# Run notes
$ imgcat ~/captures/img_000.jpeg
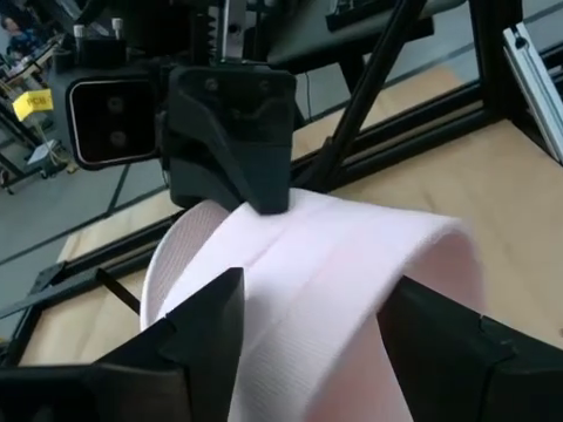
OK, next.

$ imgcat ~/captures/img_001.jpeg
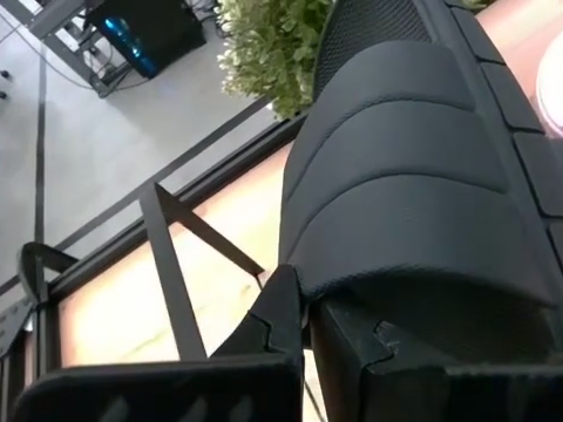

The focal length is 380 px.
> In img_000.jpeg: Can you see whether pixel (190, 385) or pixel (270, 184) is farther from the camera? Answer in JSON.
{"value": "pixel (270, 184)"}
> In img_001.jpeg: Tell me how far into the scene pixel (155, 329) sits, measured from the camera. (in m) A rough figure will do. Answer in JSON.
{"value_m": 0.37}
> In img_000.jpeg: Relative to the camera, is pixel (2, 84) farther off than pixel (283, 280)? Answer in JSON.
{"value": true}
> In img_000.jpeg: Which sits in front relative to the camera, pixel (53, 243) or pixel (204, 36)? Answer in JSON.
{"value": "pixel (204, 36)"}
